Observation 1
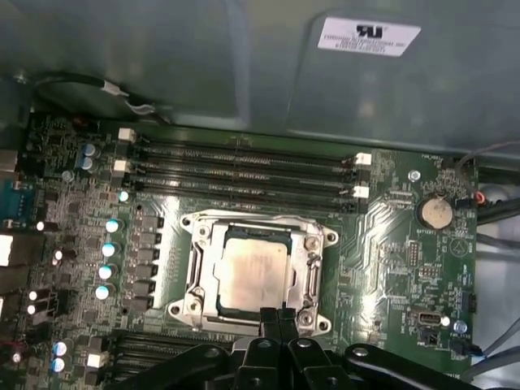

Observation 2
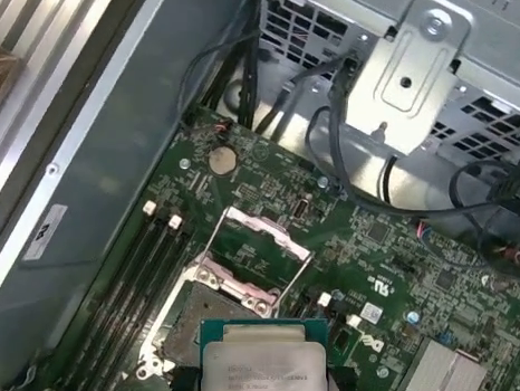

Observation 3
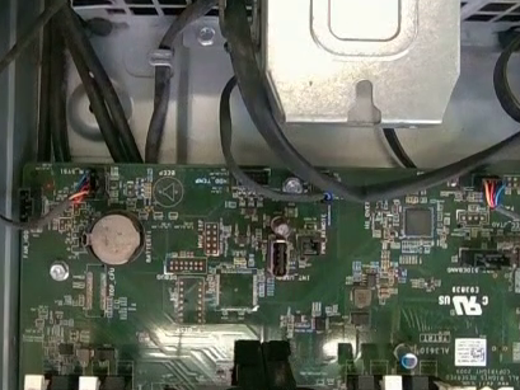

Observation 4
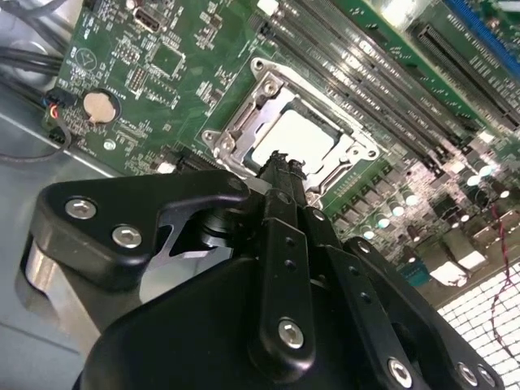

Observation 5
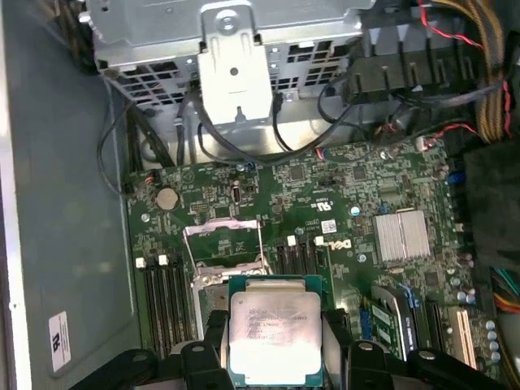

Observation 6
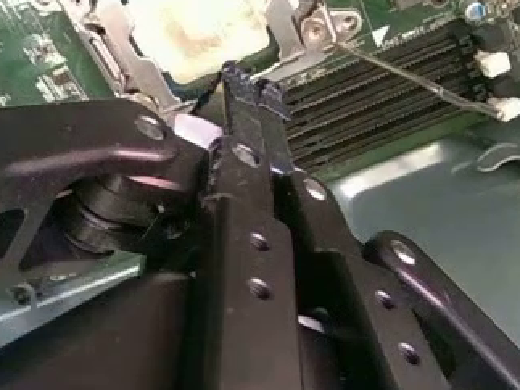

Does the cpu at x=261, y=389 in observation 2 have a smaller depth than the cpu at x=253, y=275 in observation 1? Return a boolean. True
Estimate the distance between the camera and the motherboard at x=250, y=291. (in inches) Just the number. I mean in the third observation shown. 8.2
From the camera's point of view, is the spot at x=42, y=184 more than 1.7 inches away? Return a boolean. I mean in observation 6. True
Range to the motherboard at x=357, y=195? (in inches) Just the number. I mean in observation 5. 11.8
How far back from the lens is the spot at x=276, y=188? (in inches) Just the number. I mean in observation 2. 12.7
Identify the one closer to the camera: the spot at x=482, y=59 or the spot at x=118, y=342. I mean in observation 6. spot at x=118, y=342
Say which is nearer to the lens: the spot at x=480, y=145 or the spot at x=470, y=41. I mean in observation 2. spot at x=470, y=41
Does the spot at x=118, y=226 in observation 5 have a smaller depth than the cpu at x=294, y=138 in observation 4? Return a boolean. False
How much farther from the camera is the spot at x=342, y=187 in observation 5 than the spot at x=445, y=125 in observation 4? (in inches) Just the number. 4.1
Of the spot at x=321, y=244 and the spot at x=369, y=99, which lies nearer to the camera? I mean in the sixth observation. spot at x=321, y=244
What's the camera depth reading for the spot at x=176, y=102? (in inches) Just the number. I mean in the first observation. 7.4
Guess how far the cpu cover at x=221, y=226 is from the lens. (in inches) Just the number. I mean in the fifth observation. 11.8
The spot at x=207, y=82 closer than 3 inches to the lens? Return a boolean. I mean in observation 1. False
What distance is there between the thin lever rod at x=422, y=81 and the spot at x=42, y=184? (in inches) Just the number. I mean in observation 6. 7.2
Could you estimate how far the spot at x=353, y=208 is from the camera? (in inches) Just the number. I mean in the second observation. 12.7
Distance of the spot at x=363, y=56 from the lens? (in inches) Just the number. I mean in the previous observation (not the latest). 9.2
